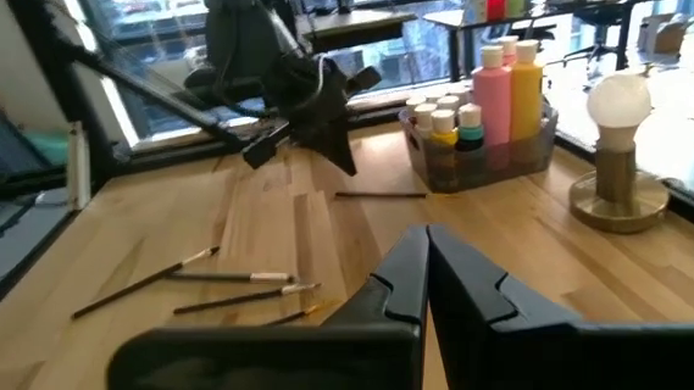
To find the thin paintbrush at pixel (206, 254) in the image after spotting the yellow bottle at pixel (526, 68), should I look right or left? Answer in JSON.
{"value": "left"}
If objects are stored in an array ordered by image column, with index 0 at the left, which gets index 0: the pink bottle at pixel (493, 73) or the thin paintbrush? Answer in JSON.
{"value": "the thin paintbrush"}
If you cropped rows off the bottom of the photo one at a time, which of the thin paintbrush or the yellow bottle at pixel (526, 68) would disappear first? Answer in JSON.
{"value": "the thin paintbrush"}
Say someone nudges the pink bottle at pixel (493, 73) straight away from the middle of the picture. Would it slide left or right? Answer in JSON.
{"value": "right"}
